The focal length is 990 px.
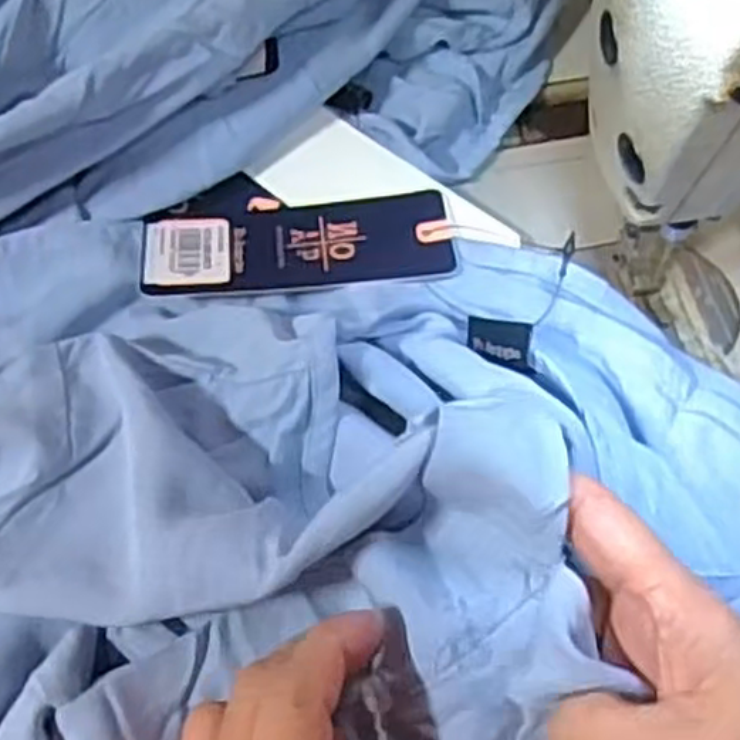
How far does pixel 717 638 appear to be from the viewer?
24.3 cm

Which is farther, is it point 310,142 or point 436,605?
point 310,142

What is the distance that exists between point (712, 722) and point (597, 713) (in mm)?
26

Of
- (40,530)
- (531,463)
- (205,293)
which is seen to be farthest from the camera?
(205,293)

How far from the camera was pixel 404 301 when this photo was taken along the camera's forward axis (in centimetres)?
36.5

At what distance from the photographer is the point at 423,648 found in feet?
0.900

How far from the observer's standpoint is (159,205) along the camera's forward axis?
389 mm

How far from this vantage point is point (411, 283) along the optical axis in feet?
1.235

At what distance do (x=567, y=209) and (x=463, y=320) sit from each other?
0.083 meters

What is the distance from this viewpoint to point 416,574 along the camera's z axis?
28.2cm

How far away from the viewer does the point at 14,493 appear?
12.04 inches

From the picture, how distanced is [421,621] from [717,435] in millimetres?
128

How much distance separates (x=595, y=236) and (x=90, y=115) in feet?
0.660

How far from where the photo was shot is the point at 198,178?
389 millimetres

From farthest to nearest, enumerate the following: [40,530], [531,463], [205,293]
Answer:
[205,293] → [40,530] → [531,463]

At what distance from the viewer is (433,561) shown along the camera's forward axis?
29.3 cm

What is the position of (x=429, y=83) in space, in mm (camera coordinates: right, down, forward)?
(26, -124, 424)

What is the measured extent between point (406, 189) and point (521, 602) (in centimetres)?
18.3

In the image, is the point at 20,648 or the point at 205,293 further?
the point at 205,293

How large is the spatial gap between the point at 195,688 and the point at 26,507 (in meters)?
0.077

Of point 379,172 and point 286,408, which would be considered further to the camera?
point 379,172

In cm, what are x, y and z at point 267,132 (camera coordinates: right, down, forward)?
(-4.2, -9.7, 39.6)

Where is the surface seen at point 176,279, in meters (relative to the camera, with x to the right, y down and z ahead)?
(-0.073, -0.035, 0.371)
